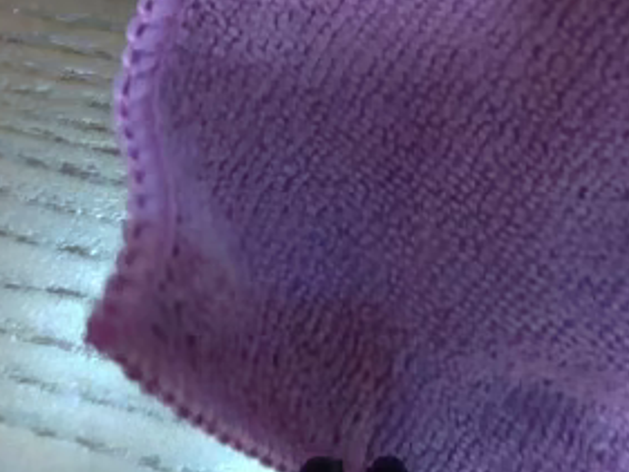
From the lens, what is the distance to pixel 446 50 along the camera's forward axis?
8.4cm

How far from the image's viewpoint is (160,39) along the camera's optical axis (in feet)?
0.289

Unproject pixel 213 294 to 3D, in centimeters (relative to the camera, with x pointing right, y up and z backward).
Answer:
(-1.3, -0.8, -9.5)

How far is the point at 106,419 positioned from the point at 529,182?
68 mm

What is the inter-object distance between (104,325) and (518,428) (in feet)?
0.190

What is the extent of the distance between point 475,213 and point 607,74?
0.073 feet

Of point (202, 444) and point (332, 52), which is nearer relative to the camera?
point (332, 52)

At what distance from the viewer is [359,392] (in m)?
0.097

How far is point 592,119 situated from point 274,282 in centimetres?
4.4

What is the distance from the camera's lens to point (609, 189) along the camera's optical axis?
86 millimetres

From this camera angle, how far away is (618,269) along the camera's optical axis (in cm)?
8.9

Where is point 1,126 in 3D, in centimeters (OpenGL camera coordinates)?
(-4.0, 1.4, -9.6)

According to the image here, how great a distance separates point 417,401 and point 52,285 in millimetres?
52

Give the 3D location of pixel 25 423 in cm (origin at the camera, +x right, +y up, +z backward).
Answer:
(-4.2, -2.7, -10.7)

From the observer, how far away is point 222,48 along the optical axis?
0.087m

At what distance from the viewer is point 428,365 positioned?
0.095 meters

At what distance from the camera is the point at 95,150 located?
0.313 feet

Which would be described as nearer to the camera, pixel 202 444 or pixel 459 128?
pixel 459 128

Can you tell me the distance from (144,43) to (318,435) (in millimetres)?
56

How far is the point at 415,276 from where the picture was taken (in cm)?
9.2
